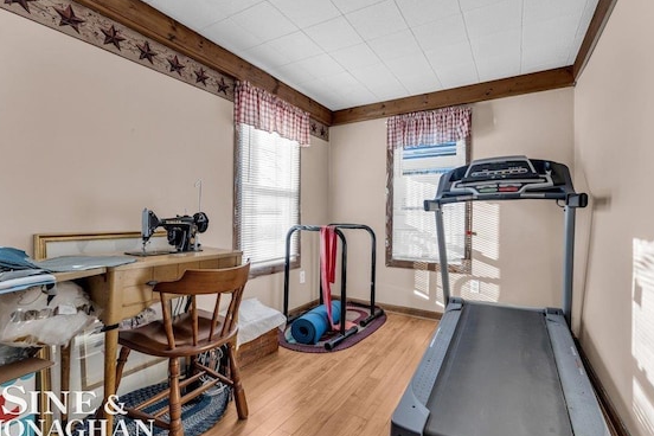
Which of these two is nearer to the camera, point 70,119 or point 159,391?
point 70,119

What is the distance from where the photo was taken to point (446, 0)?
1852 millimetres

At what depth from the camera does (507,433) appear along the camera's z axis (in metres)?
1.19

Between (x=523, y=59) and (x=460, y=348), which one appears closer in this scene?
(x=460, y=348)

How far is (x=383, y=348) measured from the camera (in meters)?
2.62

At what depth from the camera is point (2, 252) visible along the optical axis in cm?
126

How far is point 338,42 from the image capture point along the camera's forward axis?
2.37 m

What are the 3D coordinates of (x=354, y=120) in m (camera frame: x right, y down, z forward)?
(0.37, -1.23, 3.80)

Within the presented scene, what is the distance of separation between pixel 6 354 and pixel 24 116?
3.66 ft

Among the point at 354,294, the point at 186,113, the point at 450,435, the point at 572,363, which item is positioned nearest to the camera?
the point at 450,435

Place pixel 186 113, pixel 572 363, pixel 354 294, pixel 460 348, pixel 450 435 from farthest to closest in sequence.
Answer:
pixel 354 294 → pixel 186 113 → pixel 460 348 → pixel 572 363 → pixel 450 435

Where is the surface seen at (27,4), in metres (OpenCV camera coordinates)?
(-1.49, -1.07, 1.61)

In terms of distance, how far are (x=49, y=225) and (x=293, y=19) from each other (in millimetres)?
1912

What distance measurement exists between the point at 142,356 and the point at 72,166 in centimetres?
126

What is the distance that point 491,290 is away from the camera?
9.85ft

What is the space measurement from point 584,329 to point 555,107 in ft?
6.46

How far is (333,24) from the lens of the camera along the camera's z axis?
2149 millimetres

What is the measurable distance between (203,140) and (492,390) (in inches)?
99.1

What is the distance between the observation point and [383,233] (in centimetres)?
364

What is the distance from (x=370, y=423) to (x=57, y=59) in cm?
261

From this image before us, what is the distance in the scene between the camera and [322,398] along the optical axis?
1960 mm

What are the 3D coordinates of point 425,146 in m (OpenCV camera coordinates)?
(1.14, -0.82, 3.38)

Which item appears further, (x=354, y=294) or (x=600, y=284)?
(x=354, y=294)
